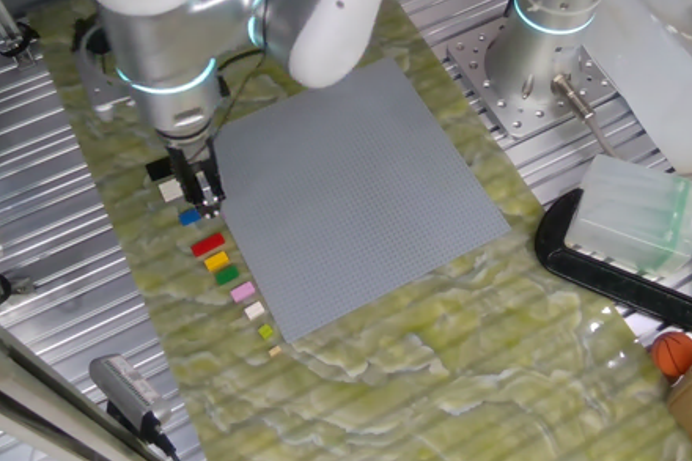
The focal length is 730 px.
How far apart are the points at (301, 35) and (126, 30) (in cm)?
15.9
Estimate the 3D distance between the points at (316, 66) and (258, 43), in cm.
7.4
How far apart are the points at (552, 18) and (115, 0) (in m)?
0.650
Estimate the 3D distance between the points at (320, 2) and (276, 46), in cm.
6.5
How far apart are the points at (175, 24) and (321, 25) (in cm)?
13.5
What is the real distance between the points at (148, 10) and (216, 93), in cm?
17.4
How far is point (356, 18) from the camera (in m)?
0.680
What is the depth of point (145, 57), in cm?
69.3
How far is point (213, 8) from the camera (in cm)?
67.9
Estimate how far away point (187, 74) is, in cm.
73.1
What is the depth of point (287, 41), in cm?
68.5
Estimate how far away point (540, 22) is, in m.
1.073
